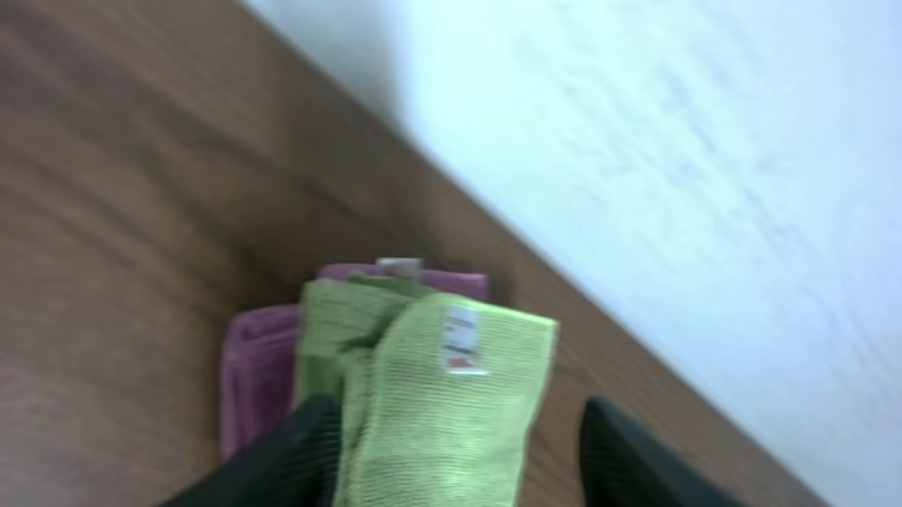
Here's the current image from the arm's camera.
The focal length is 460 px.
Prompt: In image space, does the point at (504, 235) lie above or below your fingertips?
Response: Above.

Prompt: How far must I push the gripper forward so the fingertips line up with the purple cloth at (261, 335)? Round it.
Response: About 4 inches.

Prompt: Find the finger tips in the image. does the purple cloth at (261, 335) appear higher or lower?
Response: Higher.

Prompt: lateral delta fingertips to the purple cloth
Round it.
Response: Left 4 inches.

